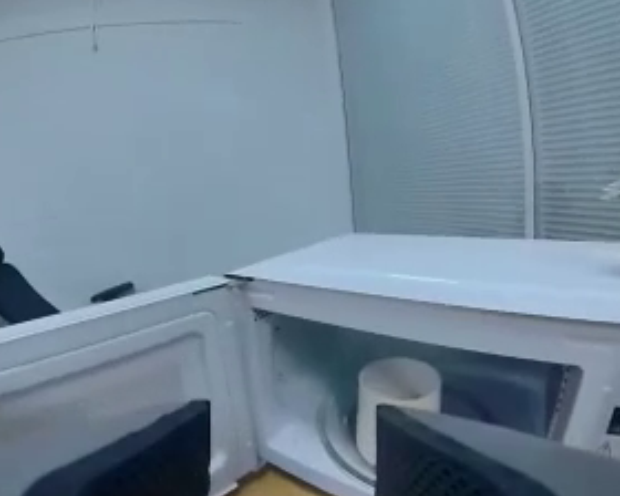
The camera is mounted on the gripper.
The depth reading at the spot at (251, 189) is 1837 millimetres.
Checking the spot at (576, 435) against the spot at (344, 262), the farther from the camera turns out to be the spot at (344, 262).
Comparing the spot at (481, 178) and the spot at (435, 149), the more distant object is the spot at (435, 149).
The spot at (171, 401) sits 287 millimetres from the camera.
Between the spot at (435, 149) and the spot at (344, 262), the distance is 1070 millimetres.
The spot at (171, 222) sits 1723 millimetres from the camera.
